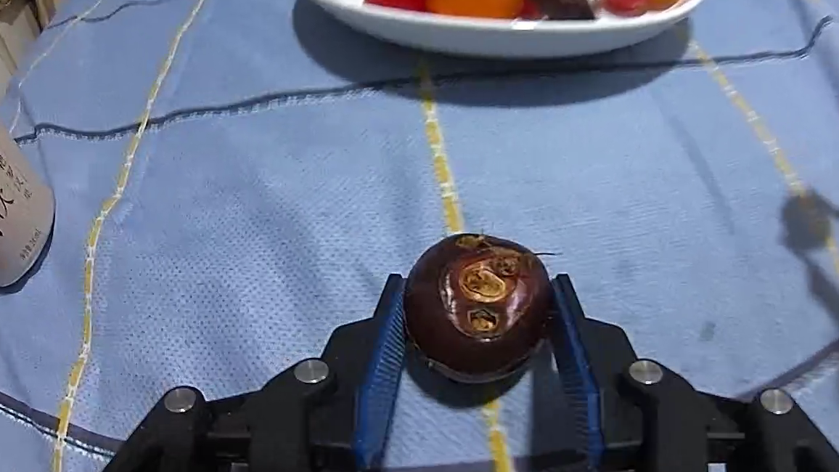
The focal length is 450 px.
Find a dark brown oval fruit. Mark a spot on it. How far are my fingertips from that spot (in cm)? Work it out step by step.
Where the fingertips would meet: at (475, 295), depth ~ 13.1 cm
Dark brown oval fruit: at (477, 297), depth ~ 10.8 cm
Forward = object depth - fingertip depth = 10.8 - 13.1 = -2.3 cm
Right of the fingertips ~ 0.0 cm
Down from the fingertips ~ -0.5 cm
Distance = sqrt(forward**2 + right**2 + down**2) = sqrt((-2.3)**2 + 0.0**2 + (-0.5)**2) = 2.4 cm
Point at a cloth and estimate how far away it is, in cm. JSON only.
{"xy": [243, 160], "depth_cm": 17.3}
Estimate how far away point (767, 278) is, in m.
0.14
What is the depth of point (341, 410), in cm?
7.1
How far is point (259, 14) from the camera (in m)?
0.25
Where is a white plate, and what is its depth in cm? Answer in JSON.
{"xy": [538, 35], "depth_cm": 17.1}
